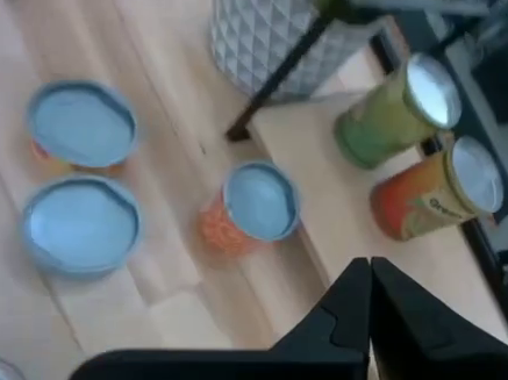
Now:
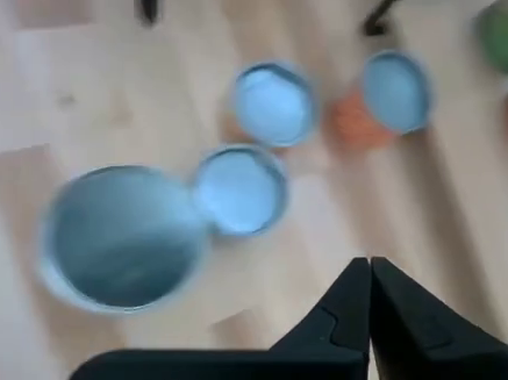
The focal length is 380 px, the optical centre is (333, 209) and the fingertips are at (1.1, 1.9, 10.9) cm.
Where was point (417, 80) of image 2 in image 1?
[282, 185]
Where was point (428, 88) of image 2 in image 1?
[293, 192]
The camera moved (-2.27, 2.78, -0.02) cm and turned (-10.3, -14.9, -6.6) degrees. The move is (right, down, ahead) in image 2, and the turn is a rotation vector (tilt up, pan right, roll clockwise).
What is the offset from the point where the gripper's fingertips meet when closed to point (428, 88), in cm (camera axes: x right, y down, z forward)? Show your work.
In image 1: (293, 192)
Lens distortion: small
Without the rotation = (293, 192) rotated by (10.3, 14.9, 6.6) degrees = (399, 123)
Parallax in y = 123 - 88 = 35 px
Pixels from centre = 123 - 209 = -86 px
Depth = (focal length · move down - pixels from centre · move ahead) / parallax = (380 · 2.78 - (-86) · (-0.02)) / 35 = (1056.4 - 1.72) / 35 = 1054.68 / 35 = 30.1 cm
Right of the camera = (x - centre x) · depth / focal length = (428 - 333) · 30.1 / 380 = 7.5 cm
Down from the camera = (y - centre y) · depth / focal length = (88 - 209) · 30.1 / 380 = -9.6 cm
From the fingertips = (right, down, depth) - fingertips = (7.5, -9.6, 30.1) - (1.1, 1.9, 10.9) = (6.4, -11.5, 19.2) cm
Would closing now pinch that exact spot? no
